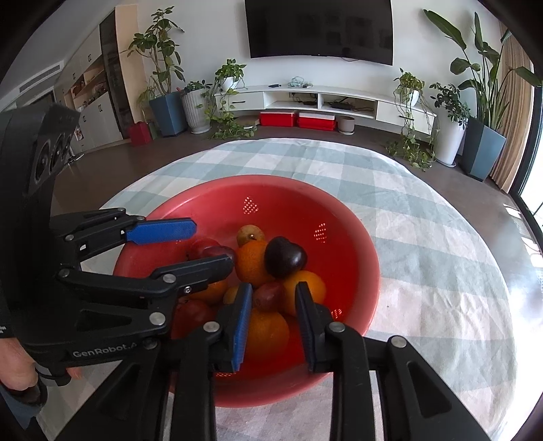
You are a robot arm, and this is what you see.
Q: Quick check: how far is the surface at 414,101 from the surface at 390,149 (meters)?
A: The surface at 414,101 and the surface at 390,149 sit about 0.51m from each other.
Q: What's the distance from my viewpoint to the surface at 269,109 (meters)?
A: The distance from the camera to the surface at 269,109 is 1.83m.
Q: Looking at this photo, is the surface at 414,101 or the surface at 203,114 farther from where the picture was taken?
A: In this photo, of the surface at 414,101 and the surface at 203,114, the more distant one is the surface at 203,114.
Q: Work out how far the surface at 390,149 is from the camera's viewpoint. Use meters.
A: The surface at 390,149 has a depth from the camera of 1.44m.
